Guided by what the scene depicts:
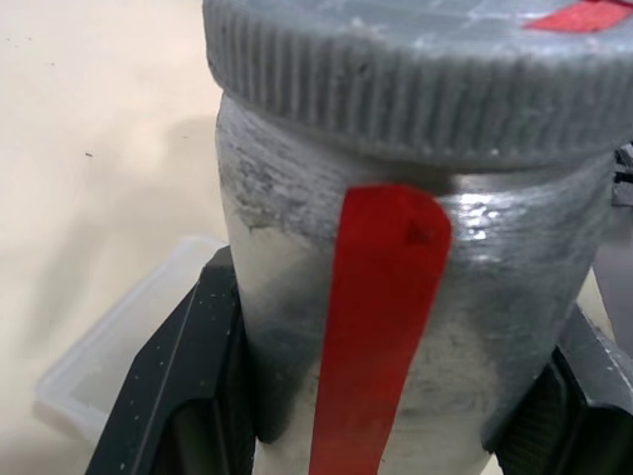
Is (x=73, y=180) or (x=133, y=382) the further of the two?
(x=73, y=180)

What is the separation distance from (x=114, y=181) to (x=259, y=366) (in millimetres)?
309

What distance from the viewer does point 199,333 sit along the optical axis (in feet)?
0.217

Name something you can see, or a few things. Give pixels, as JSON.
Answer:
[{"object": "grey lid", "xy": [443, 37]}, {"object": "silvery-grey jar", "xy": [412, 332]}]

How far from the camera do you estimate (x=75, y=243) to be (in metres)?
0.296

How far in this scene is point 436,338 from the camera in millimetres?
55

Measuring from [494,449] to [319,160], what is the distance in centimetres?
5.2

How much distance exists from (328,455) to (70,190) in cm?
31.9

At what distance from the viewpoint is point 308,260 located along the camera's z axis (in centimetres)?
5.5

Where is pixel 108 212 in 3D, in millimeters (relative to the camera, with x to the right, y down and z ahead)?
(-132, -16, 317)

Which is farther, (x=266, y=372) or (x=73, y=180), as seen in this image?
(x=73, y=180)

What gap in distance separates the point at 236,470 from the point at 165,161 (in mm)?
320

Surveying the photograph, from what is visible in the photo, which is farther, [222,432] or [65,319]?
[65,319]

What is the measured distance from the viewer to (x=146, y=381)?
0.062 meters

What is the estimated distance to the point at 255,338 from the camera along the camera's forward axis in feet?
0.212

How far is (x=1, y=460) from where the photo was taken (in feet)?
0.657

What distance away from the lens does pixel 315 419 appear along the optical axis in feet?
0.208

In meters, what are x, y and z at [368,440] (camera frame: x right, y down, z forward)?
(0.007, 0.026, 0.063)
